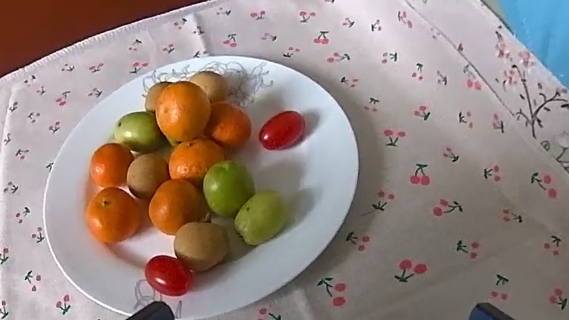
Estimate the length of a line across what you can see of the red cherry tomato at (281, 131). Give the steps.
Actual span ≈ 3.1 cm
Edges: (260, 142), (304, 120)
Apparent span = √((304 − 260)² + (142 − 120)²) = 49 px
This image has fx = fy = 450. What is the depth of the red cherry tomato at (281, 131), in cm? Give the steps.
Distance = focal length × actual span / apparent span = 450 × 3.1 / 49 = 28.5 cm
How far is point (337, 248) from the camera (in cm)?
25.2
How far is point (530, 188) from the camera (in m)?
0.249
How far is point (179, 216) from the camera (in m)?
0.238
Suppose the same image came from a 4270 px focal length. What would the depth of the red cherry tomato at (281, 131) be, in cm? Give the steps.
Distance = focal length × actual span / apparent span = 4270 × 3.1 / 49 = 270.1 cm
